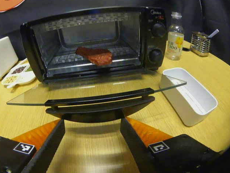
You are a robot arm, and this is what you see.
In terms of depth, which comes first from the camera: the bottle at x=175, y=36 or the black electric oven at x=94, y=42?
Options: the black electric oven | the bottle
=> the bottle
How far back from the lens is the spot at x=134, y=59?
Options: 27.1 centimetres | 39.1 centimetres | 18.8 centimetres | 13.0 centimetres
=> 27.1 centimetres
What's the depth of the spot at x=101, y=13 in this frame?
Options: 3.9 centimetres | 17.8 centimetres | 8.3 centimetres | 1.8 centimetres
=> 17.8 centimetres
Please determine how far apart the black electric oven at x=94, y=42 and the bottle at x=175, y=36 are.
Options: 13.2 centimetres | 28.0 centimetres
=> 28.0 centimetres
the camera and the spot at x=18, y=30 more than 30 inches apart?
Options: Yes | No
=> No
